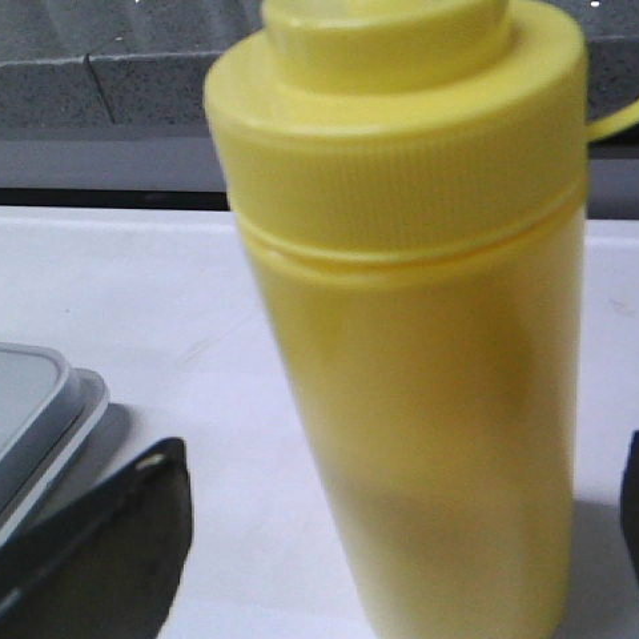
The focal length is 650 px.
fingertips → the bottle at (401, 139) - 2.5 in
